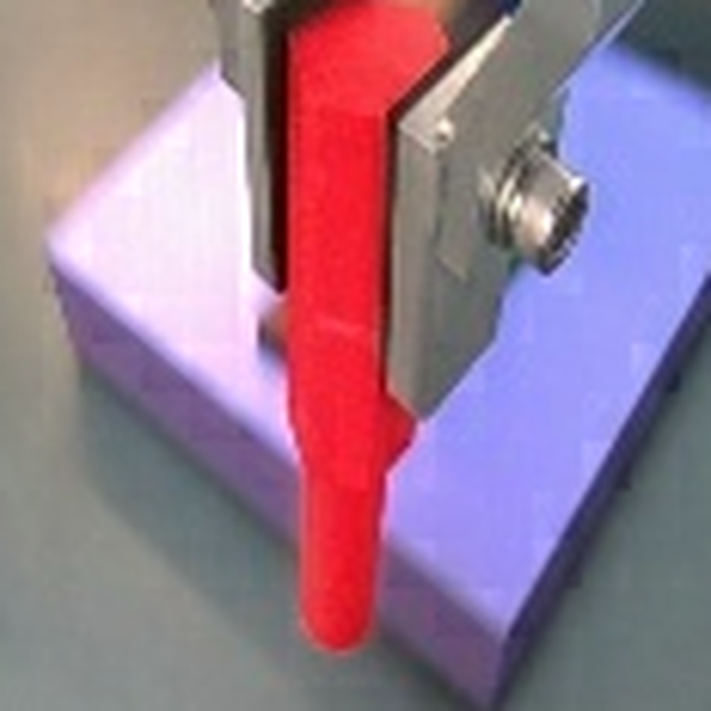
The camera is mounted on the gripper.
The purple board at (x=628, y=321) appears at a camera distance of 38.5 cm.
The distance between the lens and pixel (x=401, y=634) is 36.7 cm.
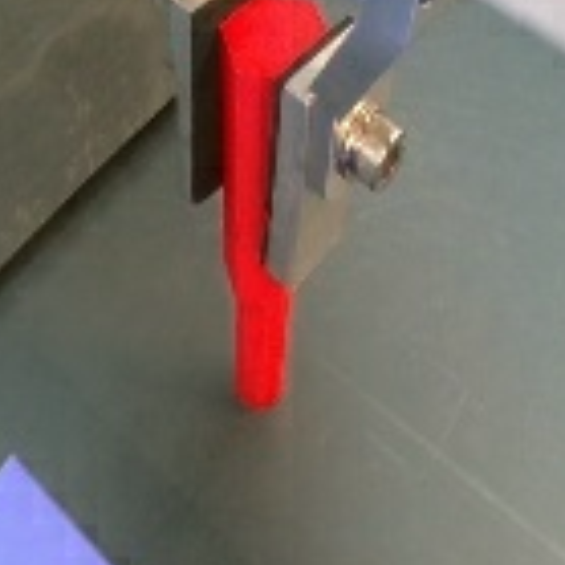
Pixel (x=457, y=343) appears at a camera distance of 22.1 cm.
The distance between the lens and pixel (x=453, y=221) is 25.0 cm.
